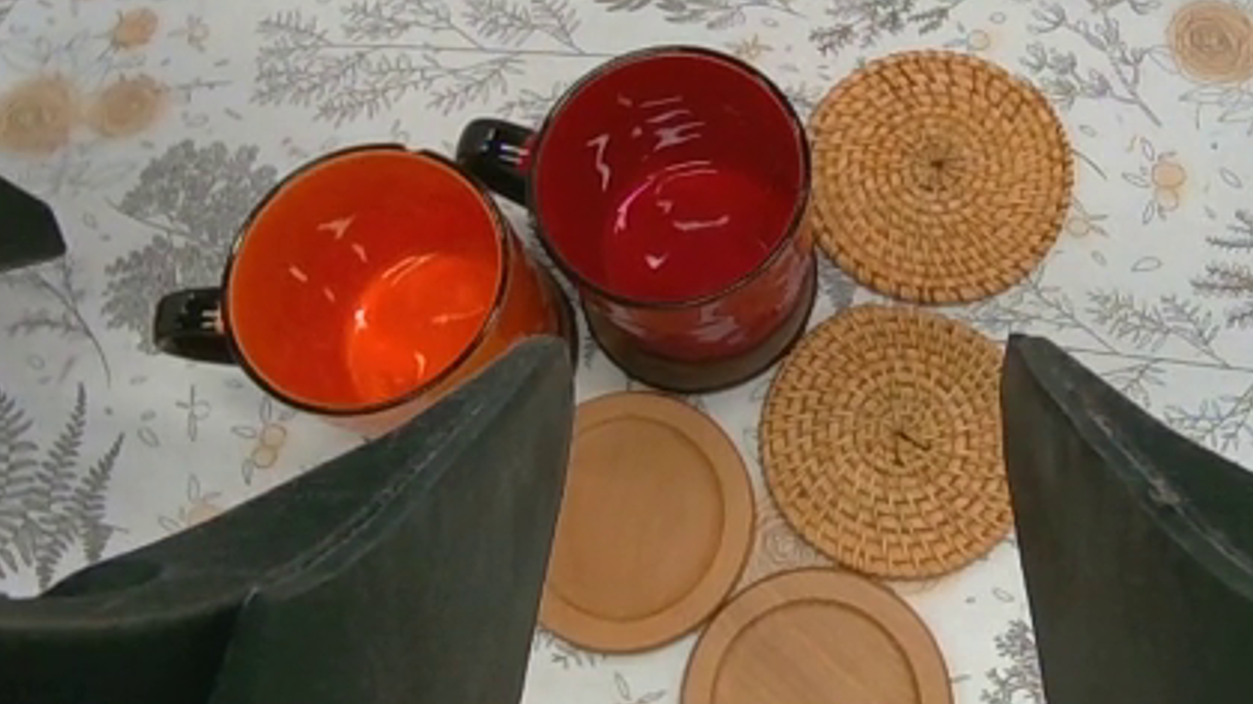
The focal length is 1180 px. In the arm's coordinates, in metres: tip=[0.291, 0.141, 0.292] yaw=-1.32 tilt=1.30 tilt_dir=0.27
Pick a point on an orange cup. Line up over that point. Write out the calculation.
Orange cup: at (380, 275)
Going straight down, the gripper lands at: (839, 598)
Gap right in the picture ≈ -0.166 m
Gap up in the picture ≈ 0.111 m
Picture right, in the arm's axes = (cos(yaw), sin(yaw)) = (cos(-1.32), sin(-1.32)) = (0.248, -0.969)
Picture up, in the arm's axes = (-sin(yaw), cos(yaw)) = (0.969, 0.248)
Move = gap right × picture right + gap up × picture up = -0.166 × (0.248, -0.969) + 0.111 × (0.969, 0.248) = (0.066, 0.188) m
New position = tip + move = (0.291, 0.141) + (0.066, 0.188) = (0.357, 0.329) m
Distance to move = √(0.066² + 0.188²) = 0.199 m
Already lined up (within 0.02 m)? 0.199 ≥ 0.02, so no
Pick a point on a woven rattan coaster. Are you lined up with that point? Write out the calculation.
Woven rattan coaster: at (944, 156)
Going straight down, the gripper lands at: (839, 598)
Gap right in the picture ≈ 0.042 m
Gap up in the picture ≈ 0.165 m
Picture right, in the arm's axes = (cos(yaw), sin(yaw)) = (cos(-1.32), sin(-1.32)) = (0.248, -0.969)
Picture up, in the arm's axes = (-sin(yaw), cos(yaw)) = (0.969, 0.248)
Move = gap right × picture right + gap up × picture up = 0.042 × (0.248, -0.969) + 0.165 × (0.969, 0.248) = (0.170, 0.000) m
New position = tip + move = (0.291, 0.141) + (0.170, 0.000) = (0.461, 0.141) m
Distance to move = √(0.170² + 0.000²) = 0.170 m
Lined up (within 0.02 m)? 0.170 ≥ 0.02, so no
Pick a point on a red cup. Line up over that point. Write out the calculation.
Red cup: at (663, 183)
Going straight down, the gripper lands at: (839, 598)
Gap right in the picture ≈ -0.063 m
Gap up in the picture ≈ 0.147 m
Picture right, in the arm's axes = (cos(yaw), sin(yaw)) = (cos(-1.32), sin(-1.32)) = (0.248, -0.969)
Picture up, in the arm's axes = (-sin(yaw), cos(yaw)) = (0.969, 0.248)
Move = gap right × picture right + gap up × picture up = -0.063 × (0.248, -0.969) + 0.147 × (0.969, 0.248) = (0.127, 0.098) m
New position = tip + move = (0.291, 0.141) + (0.127, 0.098) = (0.418, 0.239) m
Distance to move = √(0.127² + 0.098²) = 0.160 m
Already lined up (within 0.02 m)? 0.160 ≥ 0.02, so no
